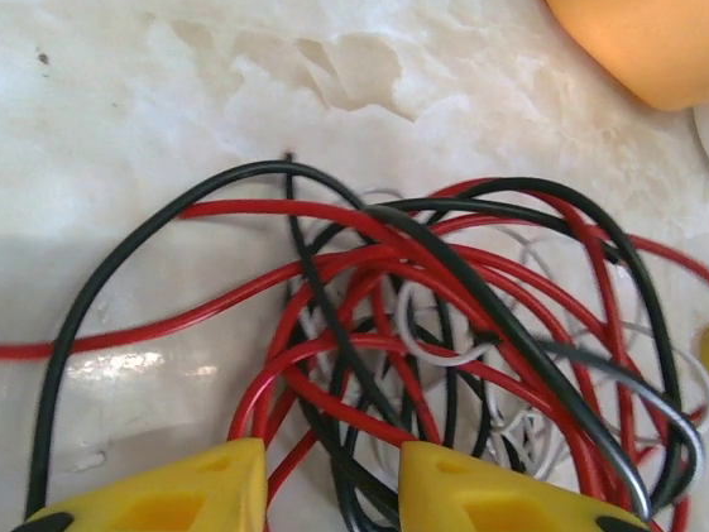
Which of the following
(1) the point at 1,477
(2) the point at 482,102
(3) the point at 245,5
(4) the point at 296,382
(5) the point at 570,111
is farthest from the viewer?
(5) the point at 570,111

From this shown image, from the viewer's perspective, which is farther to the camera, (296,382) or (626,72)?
(626,72)

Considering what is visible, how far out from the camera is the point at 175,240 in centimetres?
11.2

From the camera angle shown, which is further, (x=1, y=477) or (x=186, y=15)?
(x=186, y=15)

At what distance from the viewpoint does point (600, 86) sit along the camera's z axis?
0.253 metres

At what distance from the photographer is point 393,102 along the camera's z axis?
0.163 metres

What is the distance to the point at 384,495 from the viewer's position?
106 millimetres

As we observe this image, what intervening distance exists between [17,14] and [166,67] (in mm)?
31

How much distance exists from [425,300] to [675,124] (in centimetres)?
24.7

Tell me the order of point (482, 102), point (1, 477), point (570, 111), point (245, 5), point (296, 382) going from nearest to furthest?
point (1, 477)
point (296, 382)
point (245, 5)
point (482, 102)
point (570, 111)

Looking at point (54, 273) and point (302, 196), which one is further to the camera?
point (302, 196)

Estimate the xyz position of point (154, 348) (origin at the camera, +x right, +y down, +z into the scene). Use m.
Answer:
(-0.044, 0.018, 0.106)

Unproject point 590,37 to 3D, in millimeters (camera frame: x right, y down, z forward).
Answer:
(105, -102, 229)

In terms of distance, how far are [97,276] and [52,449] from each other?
3.5cm

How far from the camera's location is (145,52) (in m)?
0.116

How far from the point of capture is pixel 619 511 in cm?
6.7

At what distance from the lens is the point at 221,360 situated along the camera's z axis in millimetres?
114

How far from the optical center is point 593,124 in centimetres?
24.3

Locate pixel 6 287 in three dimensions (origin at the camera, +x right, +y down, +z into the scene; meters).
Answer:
(-0.067, 0.004, 0.091)

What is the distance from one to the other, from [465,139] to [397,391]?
3.79 inches

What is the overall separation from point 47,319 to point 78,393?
1.6 cm

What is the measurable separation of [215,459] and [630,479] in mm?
76

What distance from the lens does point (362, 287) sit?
0.126 m
